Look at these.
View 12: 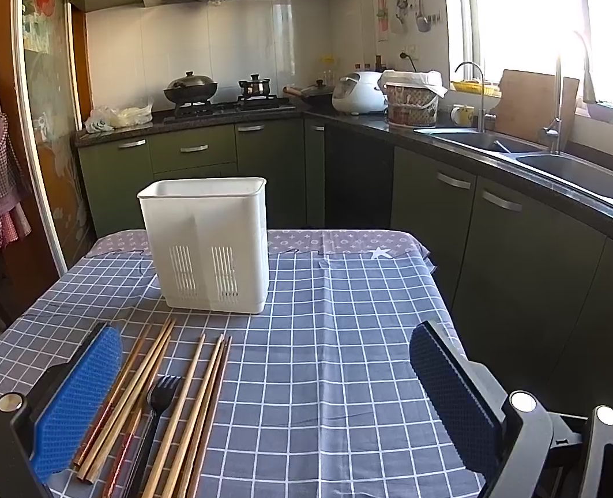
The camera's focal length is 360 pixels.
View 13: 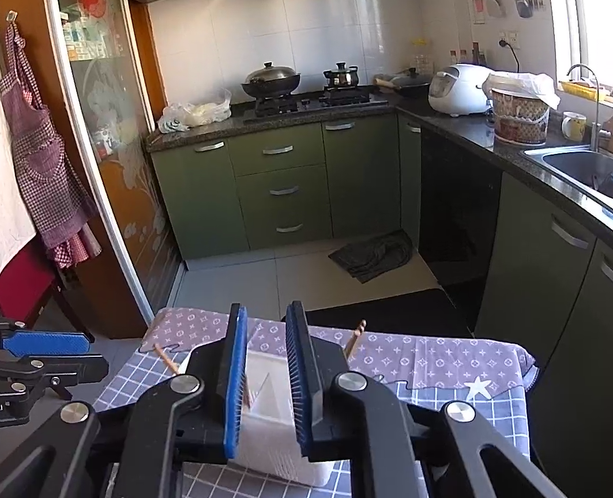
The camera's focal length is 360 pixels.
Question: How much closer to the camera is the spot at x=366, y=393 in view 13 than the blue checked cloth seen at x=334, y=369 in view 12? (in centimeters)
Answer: 28 cm

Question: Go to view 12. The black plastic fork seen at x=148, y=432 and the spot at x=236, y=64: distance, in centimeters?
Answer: approximately 237 cm

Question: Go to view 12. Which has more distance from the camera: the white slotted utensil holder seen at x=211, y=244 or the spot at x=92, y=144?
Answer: the spot at x=92, y=144

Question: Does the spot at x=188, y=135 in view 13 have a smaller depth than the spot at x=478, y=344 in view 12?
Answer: no

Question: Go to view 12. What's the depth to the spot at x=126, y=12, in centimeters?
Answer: approximately 171 cm

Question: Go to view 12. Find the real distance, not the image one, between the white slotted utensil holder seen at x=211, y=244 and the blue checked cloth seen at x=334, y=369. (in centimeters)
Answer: approximately 19 cm

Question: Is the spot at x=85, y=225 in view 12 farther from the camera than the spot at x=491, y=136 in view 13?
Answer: yes

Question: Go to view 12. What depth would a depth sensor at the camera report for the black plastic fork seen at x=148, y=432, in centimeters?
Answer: approximately 27 cm

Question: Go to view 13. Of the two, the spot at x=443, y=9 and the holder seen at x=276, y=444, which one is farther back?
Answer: the spot at x=443, y=9

